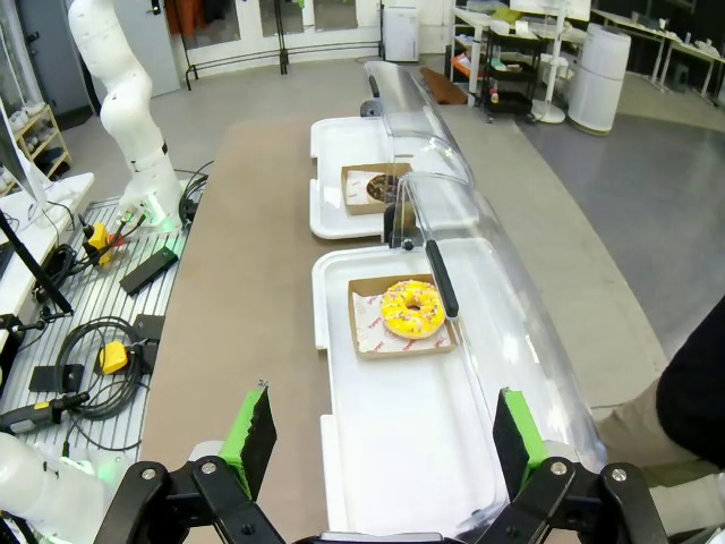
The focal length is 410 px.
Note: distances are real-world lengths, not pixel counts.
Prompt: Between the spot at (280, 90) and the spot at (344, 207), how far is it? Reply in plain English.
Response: Straight line: 312.8 centimeters.

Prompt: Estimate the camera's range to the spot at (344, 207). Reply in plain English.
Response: Approximately 76.2 centimeters.

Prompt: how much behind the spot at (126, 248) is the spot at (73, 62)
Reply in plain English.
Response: 234.6 centimeters farther.

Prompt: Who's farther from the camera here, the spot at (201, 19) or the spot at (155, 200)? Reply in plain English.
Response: The spot at (201, 19) is deeper.

